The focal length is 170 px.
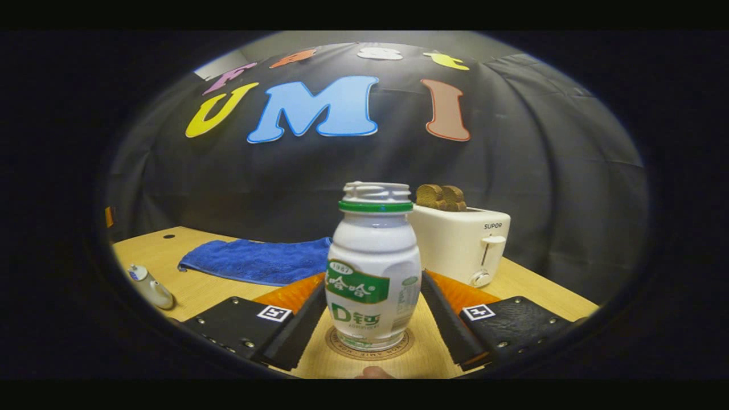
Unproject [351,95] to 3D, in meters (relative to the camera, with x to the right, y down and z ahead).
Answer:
(-0.038, -0.384, 0.348)

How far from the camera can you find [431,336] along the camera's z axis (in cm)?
14.3

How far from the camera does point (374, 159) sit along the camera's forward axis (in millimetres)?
410

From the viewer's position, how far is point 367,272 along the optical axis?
0.085m

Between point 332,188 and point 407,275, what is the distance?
371 mm

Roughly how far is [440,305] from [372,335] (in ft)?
0.186

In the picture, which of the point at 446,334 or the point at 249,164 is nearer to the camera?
the point at 446,334

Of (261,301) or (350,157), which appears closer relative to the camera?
(261,301)

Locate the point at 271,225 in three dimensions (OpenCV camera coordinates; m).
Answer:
(-0.271, 0.021, 0.446)

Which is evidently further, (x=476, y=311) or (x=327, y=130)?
(x=327, y=130)

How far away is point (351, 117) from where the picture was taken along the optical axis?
371mm

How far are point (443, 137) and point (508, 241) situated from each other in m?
0.440

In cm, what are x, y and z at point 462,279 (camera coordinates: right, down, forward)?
(16.6, 11.7, 23.8)

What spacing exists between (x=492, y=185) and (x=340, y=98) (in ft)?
1.815

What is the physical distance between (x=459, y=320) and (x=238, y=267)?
13.71 inches

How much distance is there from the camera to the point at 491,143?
0.392 meters

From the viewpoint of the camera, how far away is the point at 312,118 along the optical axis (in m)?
0.363

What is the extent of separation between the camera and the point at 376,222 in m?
0.091

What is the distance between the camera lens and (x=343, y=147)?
1.300 ft

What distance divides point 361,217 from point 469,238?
20.7cm

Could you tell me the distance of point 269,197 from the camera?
1.385 ft
